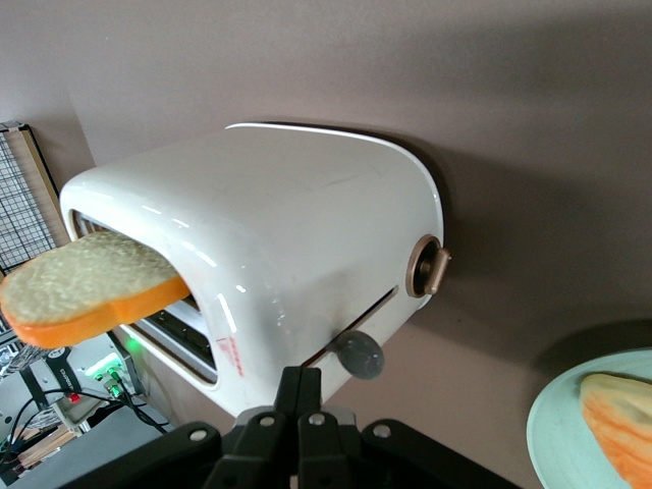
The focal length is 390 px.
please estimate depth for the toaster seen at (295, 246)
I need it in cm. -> Roughly 17.0 centimeters
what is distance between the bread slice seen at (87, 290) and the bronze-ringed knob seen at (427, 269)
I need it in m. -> Roughly 0.183 meters
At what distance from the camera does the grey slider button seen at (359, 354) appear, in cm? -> Roughly 17.2 centimeters
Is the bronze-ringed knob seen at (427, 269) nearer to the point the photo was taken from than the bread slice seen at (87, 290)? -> No
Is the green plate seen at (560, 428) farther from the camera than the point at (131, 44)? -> No
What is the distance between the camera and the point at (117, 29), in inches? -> Roughly 16.8 inches
